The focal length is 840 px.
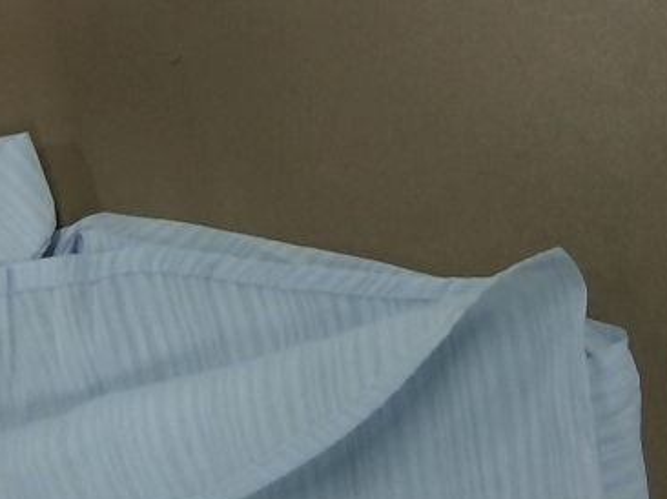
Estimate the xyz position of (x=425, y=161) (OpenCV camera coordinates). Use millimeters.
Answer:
(31, -30, 283)

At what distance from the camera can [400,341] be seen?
0.275 metres

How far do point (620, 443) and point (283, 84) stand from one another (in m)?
0.162

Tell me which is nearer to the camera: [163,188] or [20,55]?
[163,188]

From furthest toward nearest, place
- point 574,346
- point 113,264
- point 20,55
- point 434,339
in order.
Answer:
point 20,55
point 113,264
point 434,339
point 574,346

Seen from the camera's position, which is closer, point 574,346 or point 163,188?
point 574,346

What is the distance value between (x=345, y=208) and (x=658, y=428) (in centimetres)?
12.0

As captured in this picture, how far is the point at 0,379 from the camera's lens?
305 mm

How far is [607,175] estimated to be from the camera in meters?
0.268

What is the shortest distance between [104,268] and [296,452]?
0.092 m

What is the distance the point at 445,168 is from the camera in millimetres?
281

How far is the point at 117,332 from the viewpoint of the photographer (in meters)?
0.297

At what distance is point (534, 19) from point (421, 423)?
14.0 cm

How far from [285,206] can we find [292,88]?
4.3 centimetres

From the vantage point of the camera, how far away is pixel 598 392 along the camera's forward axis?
244 millimetres

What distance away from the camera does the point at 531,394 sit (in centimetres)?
25.8

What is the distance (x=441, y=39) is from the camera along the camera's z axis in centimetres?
28.8

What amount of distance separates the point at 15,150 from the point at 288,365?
0.417ft

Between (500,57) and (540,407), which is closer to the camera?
(540,407)

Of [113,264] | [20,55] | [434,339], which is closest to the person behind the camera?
[434,339]

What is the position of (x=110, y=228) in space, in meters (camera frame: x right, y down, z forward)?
(-0.078, -0.008, 0.300)

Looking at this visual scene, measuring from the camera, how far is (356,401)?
10.85 inches

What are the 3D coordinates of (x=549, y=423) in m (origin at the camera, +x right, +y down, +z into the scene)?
(0.064, 0.051, 0.251)
